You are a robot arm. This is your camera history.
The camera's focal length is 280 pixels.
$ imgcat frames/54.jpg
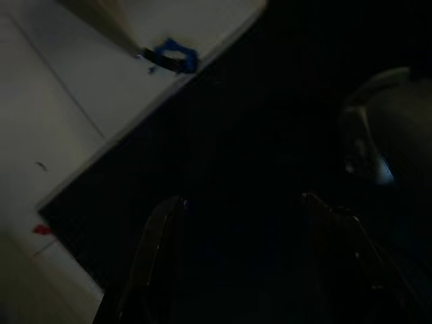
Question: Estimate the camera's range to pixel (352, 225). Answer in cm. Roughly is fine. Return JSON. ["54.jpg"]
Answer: {"answer_cm": 8}

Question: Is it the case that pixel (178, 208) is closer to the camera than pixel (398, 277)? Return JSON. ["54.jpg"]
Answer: {"answer": false}

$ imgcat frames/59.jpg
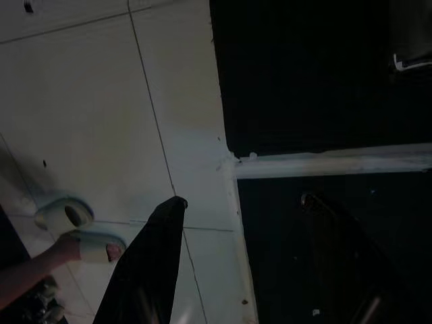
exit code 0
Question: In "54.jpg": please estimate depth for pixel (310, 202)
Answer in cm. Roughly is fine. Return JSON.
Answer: {"answer_cm": 11}

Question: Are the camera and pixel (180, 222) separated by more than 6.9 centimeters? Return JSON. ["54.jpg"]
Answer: {"answer": true}

